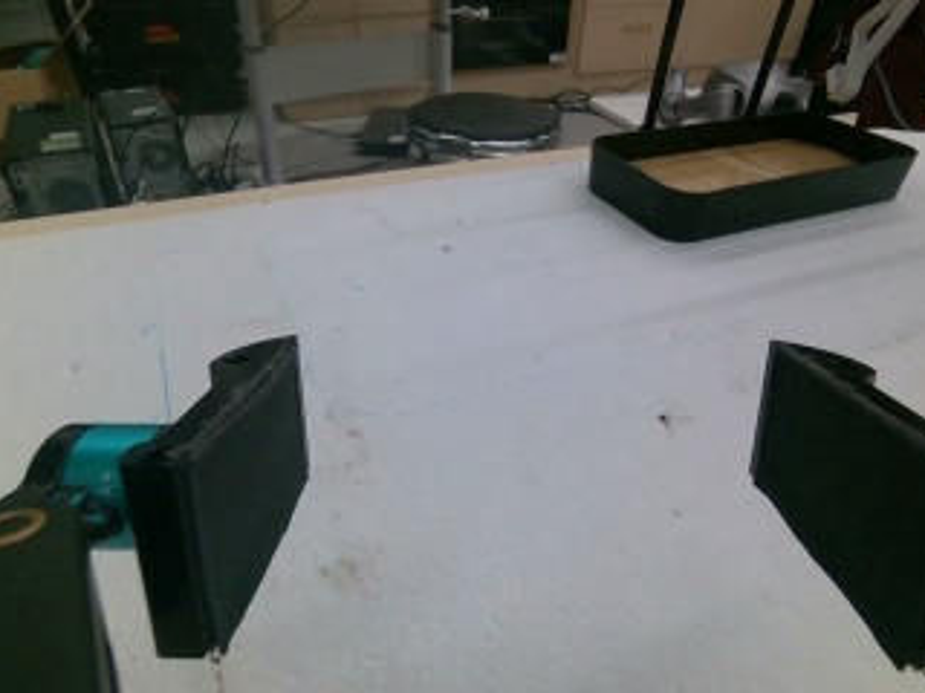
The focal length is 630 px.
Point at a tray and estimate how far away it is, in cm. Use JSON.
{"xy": [674, 192], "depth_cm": 34.3}
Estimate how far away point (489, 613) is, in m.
0.175
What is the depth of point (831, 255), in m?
0.349
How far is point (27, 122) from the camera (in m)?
1.374
